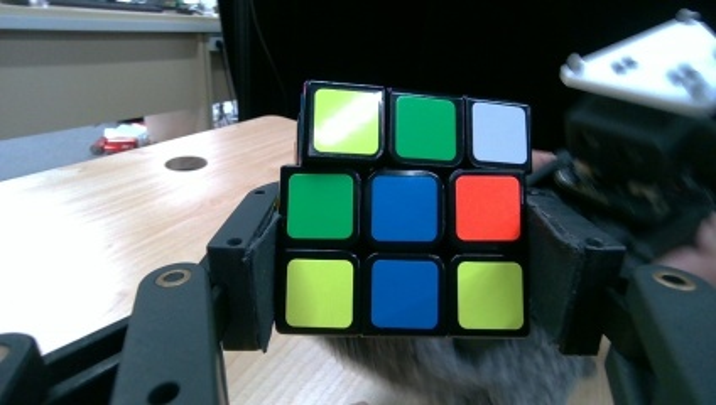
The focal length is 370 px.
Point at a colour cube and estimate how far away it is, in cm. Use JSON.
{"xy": [401, 243], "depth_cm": 9.0}
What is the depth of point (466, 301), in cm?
8.8
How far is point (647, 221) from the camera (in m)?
0.153
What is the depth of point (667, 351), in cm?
4.9
